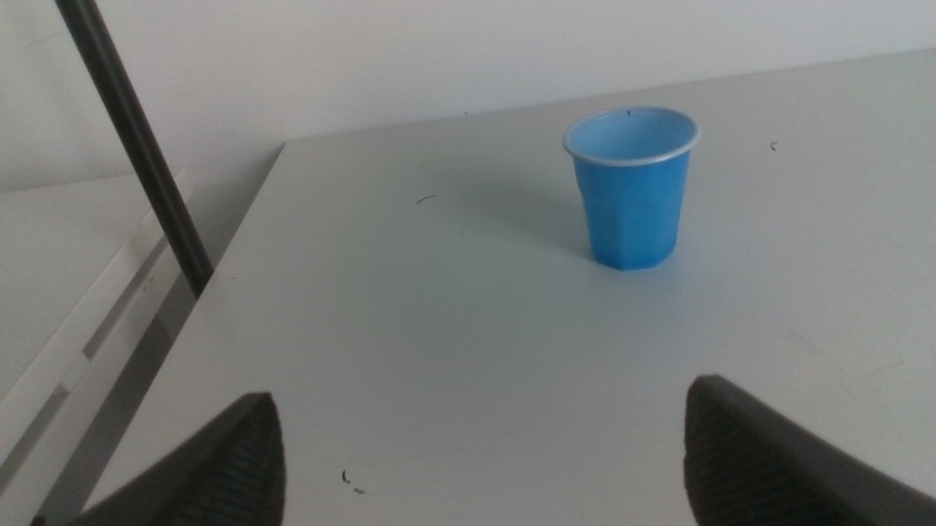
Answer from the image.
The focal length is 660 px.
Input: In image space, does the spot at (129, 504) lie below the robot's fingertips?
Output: yep
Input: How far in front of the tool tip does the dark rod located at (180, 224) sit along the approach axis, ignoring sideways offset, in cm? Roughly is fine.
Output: 32 centimeters
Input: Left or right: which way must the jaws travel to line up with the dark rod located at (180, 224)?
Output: left
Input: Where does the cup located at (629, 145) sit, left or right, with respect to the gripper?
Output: right
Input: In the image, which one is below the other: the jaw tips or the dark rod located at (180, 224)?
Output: the jaw tips
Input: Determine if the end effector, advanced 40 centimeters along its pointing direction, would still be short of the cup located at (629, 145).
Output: nope
